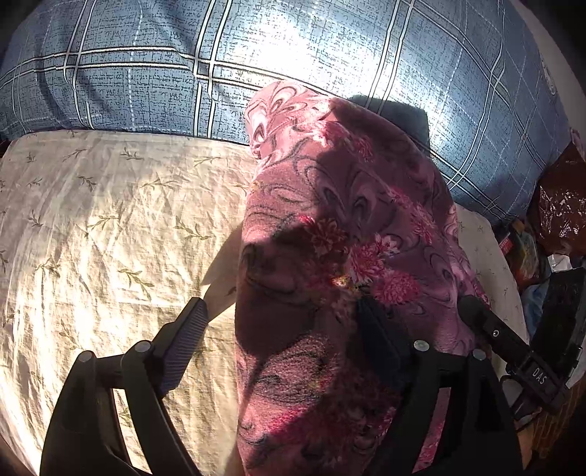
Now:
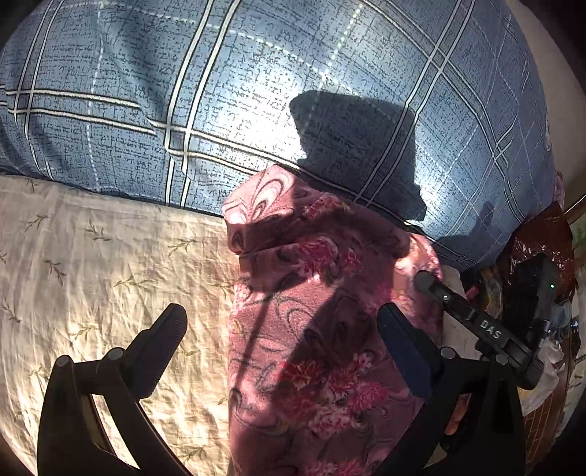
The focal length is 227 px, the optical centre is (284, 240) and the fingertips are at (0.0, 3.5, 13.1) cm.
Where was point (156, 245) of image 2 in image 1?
[184, 160]
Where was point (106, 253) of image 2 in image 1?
[137, 167]
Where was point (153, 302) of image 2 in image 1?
[175, 196]
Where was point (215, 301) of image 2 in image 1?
[236, 197]
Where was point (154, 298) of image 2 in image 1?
[177, 193]
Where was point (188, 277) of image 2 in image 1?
[211, 179]
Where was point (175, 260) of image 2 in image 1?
[200, 168]
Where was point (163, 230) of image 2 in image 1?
[191, 151]
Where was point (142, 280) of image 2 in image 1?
[167, 181]
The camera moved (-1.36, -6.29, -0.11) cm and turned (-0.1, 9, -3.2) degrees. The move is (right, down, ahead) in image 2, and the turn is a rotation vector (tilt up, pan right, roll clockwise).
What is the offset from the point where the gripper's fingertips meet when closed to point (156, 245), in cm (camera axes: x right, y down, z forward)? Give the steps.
In image 1: (184, 160)
Lens distortion: too large to triangulate
Depth by eye ≈ 14.0 cm
Right of the camera ≈ -8.9 cm
Down from the camera ≈ 0.3 cm
Offset = (right, down, depth) - fingertips = (-8.9, 0.3, 14.0) - (0.0, 3.5, 13.1) = (-8.9, -3.2, 0.9) cm
Between the fingers? no
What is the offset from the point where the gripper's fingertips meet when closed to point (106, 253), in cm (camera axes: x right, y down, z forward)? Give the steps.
In image 1: (137, 167)
Lens distortion: too large to triangulate
Depth by eye ≈ 11.9 cm
Right of the camera ≈ -12.1 cm
Down from the camera ≈ 0.9 cm
Offset = (right, down, depth) - fingertips = (-12.1, 0.9, 11.9) - (0.0, 3.5, 13.1) = (-12.1, -2.6, -1.2) cm
Between the fingers? no
